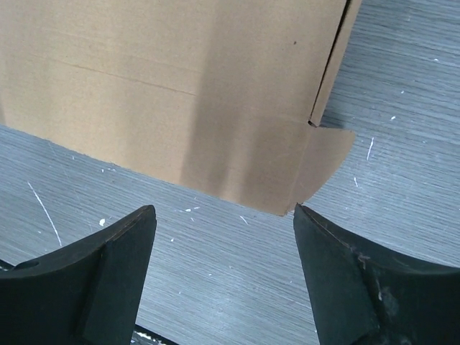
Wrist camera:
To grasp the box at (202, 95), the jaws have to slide left.
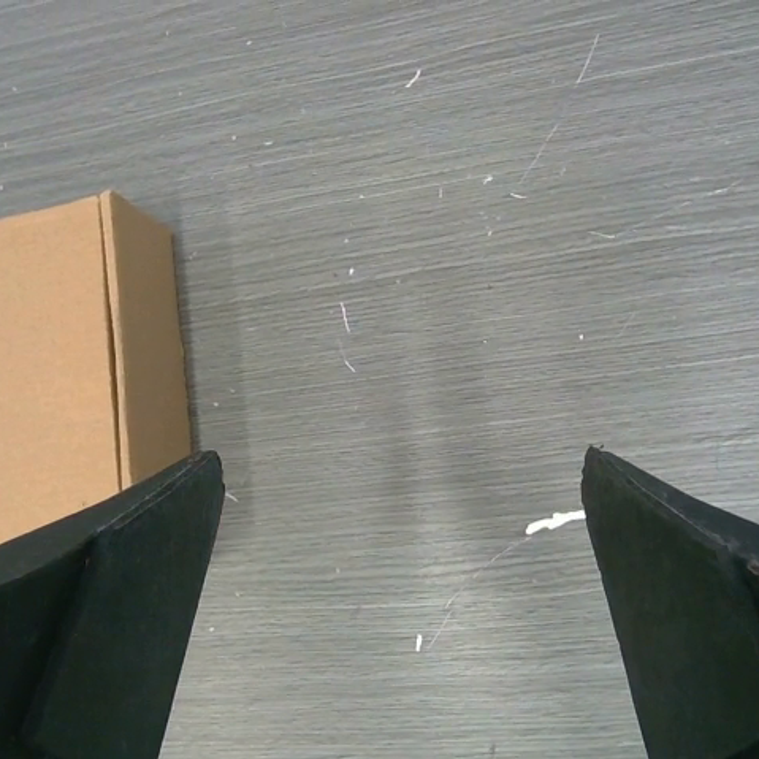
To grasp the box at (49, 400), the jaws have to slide left.
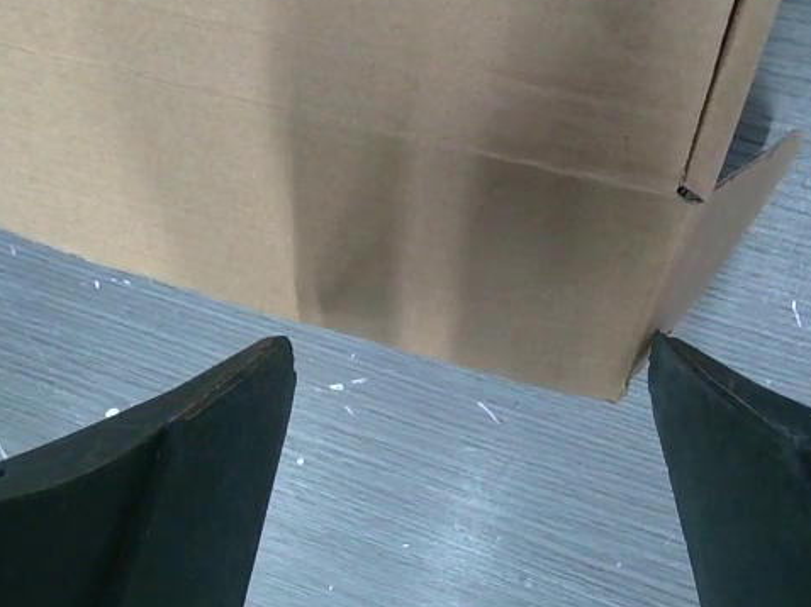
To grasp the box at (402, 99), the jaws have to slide left.
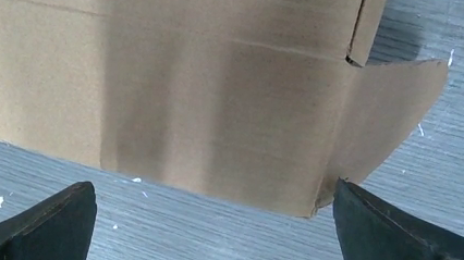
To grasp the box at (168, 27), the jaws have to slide left.
